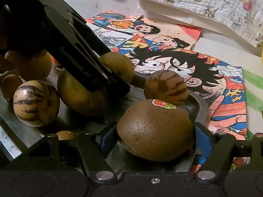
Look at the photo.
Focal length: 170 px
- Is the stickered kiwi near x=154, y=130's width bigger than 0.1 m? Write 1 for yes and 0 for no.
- 0
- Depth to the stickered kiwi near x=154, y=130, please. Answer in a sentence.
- The depth is 0.109 m.
